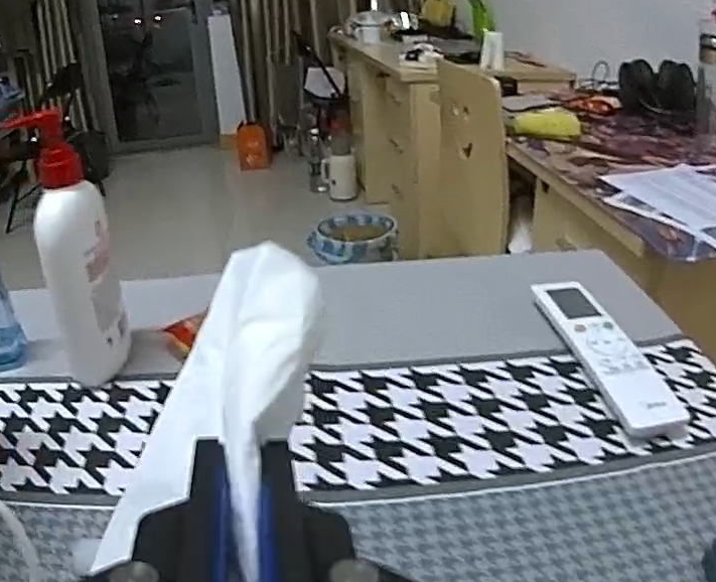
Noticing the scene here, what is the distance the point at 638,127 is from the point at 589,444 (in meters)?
0.959

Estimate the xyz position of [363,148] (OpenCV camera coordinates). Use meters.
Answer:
(0.034, -0.643, 2.763)

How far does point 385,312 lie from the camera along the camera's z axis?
0.513 metres

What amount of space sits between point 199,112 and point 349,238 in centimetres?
244.7

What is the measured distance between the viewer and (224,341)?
0.431 ft

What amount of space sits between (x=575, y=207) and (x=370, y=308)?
0.472 metres

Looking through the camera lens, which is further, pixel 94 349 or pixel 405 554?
pixel 94 349

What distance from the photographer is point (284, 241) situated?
248.9 centimetres

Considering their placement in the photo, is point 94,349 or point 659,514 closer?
point 659,514

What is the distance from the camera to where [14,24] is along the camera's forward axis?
2983mm

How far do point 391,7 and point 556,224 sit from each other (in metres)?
3.000

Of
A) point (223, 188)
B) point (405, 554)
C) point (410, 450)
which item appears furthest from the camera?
point (223, 188)

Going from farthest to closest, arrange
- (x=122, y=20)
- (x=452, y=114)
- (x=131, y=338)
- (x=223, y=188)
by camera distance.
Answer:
(x=122, y=20) → (x=223, y=188) → (x=452, y=114) → (x=131, y=338)

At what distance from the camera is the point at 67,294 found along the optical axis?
0.382 m

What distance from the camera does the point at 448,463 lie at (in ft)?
1.171

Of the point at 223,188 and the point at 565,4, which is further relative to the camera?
the point at 223,188

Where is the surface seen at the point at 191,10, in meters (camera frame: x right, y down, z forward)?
(-0.993, -1.795, 3.543)

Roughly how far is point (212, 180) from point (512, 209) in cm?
242.9

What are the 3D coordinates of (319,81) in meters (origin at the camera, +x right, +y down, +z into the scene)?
(-0.173, -1.088, 3.087)

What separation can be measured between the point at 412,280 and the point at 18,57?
12.040 feet

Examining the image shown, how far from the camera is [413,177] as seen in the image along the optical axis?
1.938m

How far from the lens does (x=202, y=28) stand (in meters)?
3.605

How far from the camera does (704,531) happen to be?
0.968ft
